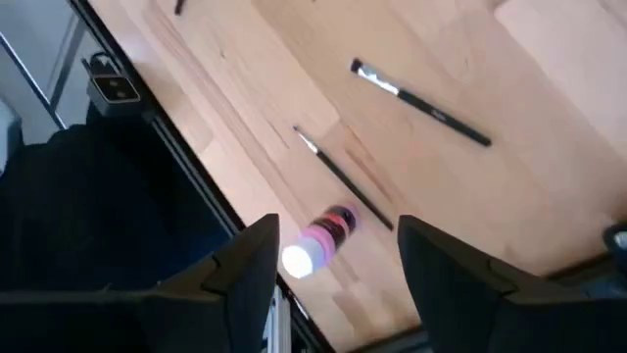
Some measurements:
Query: I'm aiming for the pink paint bottle near (308, 255): left or right from here?
Result: left
Query: what's the forward distance to the pink paint bottle near (308, 255) from the fingertips along the approach axis
[mm] Leave out the unit.
Result: 105
Query: Is moving up or moving down in the wrist cam view what aims the gripper at the pink paint bottle near (308, 255)?
Result: down
